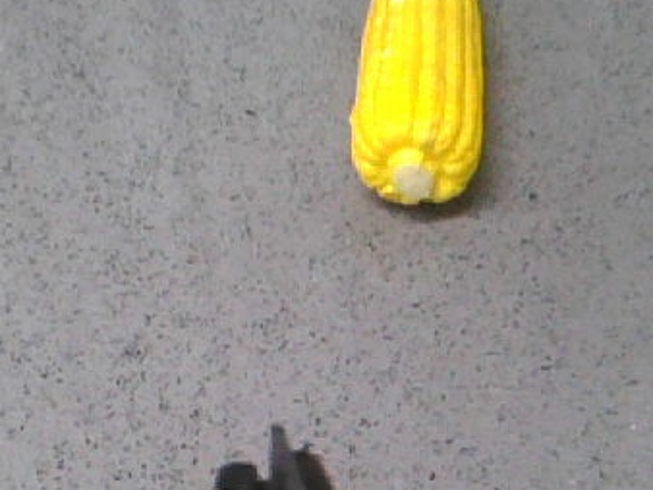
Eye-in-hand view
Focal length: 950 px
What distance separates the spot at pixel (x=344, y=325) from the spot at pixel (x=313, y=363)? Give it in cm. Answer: Somewhere around 2.0 cm.
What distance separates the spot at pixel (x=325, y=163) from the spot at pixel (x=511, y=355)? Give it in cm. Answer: Somewhere around 11.6 cm.
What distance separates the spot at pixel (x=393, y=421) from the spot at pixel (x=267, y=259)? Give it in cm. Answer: Somewhere around 8.4 cm.
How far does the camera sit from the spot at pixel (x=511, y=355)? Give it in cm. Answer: The camera is 33.6 cm from the spot at pixel (x=511, y=355).
